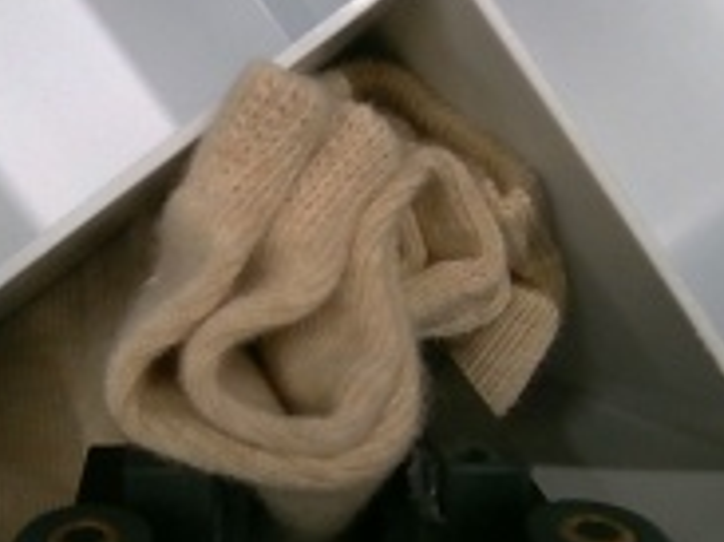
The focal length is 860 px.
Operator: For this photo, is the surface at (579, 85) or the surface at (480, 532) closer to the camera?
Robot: The surface at (480, 532).
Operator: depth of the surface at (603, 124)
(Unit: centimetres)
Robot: 14.2 centimeters.
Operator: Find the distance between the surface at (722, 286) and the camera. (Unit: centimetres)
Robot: 14.1 centimeters.
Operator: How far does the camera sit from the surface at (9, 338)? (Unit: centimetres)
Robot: 9.6 centimeters.
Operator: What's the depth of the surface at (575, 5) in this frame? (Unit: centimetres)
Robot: 14.1 centimeters.
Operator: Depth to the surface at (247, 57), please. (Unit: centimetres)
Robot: 12.9 centimeters.
